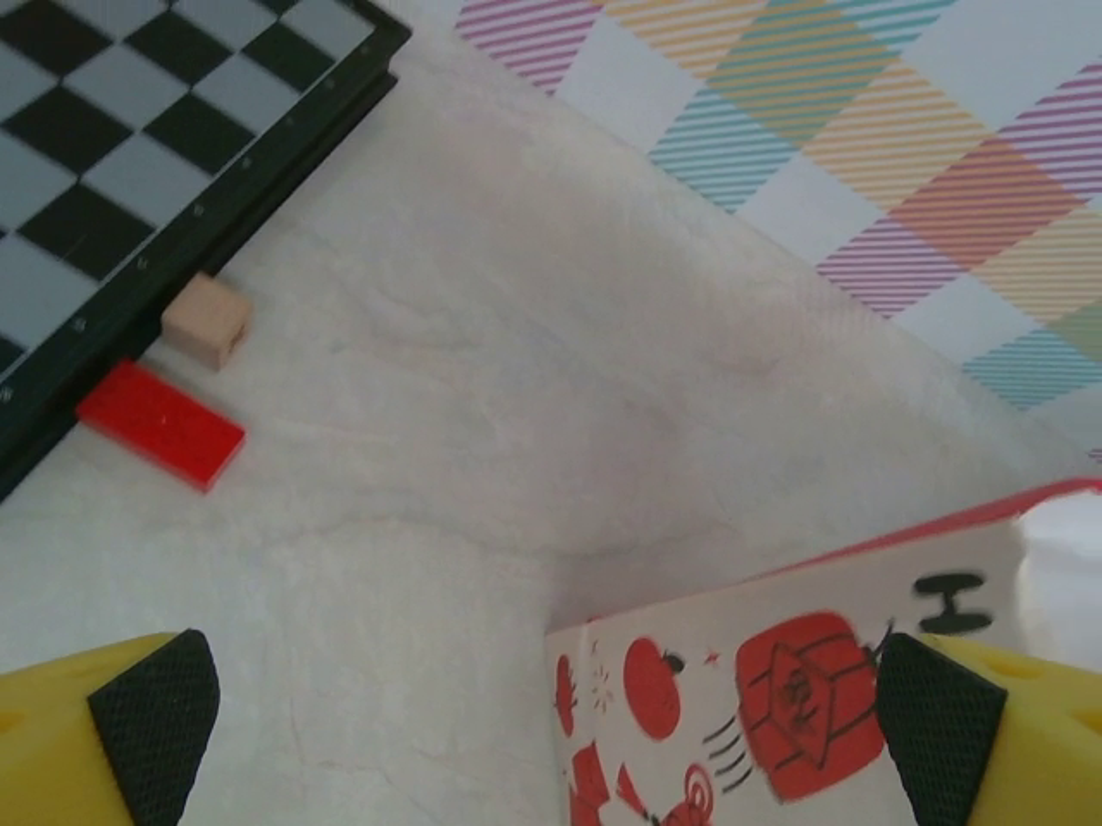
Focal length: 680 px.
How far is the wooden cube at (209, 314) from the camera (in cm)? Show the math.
Actual size ≈ 3.7 cm
Edges: (186, 353), (226, 288)
Size in pixels = √((226 - 186)² + (353 - 288)²) = 76 px
Distance from the camera = focal length · actual size / size in pixels = 680 · 3.7 / 76 = 33.1 cm
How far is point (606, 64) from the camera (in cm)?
49.2
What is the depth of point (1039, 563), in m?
0.14
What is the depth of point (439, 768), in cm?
31.7
